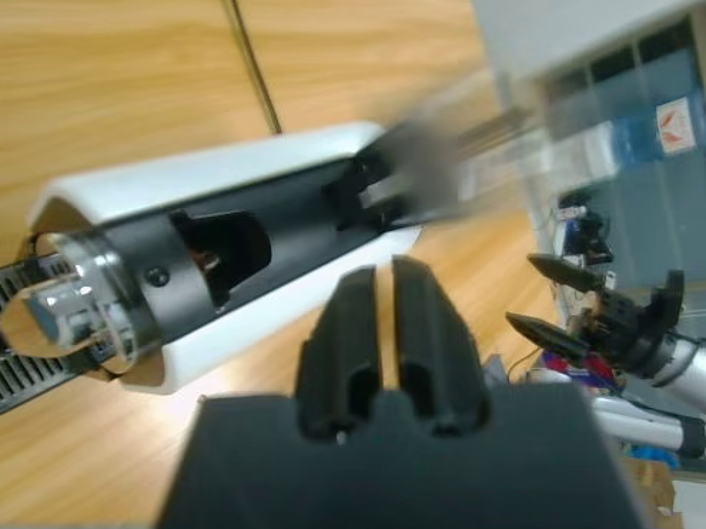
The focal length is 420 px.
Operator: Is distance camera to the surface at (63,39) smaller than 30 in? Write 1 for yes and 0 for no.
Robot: 1
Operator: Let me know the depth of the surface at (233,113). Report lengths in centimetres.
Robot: It's 44.5 cm away.
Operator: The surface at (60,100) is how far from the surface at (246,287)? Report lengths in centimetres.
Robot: It comes to 26.4 cm.
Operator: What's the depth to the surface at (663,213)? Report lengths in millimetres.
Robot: Looks like 2063 mm.
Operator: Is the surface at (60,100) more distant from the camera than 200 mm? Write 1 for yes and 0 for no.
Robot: 1
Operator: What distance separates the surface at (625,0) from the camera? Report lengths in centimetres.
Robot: About 176.7 cm from the camera.
